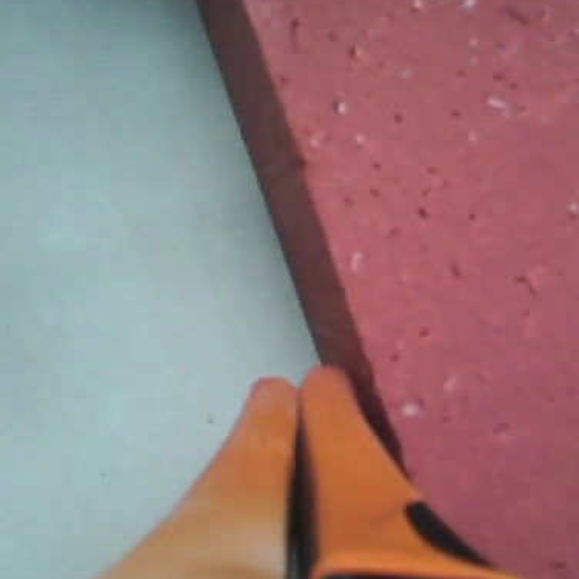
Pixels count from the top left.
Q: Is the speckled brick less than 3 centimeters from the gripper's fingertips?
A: no
